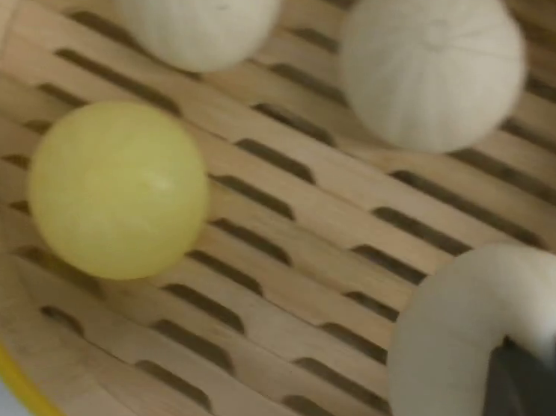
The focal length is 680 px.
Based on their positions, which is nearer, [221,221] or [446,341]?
[446,341]

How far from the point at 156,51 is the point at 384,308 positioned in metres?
0.111

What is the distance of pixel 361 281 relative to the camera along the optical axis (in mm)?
222

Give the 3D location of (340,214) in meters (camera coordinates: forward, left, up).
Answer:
(0.224, -0.021, -0.002)

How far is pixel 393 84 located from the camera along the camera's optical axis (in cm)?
19.2

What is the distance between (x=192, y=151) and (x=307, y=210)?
0.139ft

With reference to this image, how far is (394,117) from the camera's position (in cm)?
19.6

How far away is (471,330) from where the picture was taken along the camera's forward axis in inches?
4.62

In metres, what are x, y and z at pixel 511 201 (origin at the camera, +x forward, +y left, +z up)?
(0.215, -0.073, 0.002)

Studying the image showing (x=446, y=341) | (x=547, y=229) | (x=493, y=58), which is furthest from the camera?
(x=547, y=229)

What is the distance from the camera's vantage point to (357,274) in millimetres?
223

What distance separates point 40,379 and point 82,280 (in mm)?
39

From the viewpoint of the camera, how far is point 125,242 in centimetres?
20.7

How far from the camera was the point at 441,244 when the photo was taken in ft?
0.722

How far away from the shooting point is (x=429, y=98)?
0.621ft

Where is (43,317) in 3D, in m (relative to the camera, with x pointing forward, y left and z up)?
(0.236, 0.082, -0.039)

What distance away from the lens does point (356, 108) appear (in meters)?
0.205

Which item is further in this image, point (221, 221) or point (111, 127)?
point (221, 221)

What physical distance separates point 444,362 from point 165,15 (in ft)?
0.447

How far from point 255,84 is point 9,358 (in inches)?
4.66

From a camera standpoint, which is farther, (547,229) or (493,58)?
(547,229)

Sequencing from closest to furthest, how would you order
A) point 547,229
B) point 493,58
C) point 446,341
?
1. point 446,341
2. point 493,58
3. point 547,229

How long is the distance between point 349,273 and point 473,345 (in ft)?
0.353
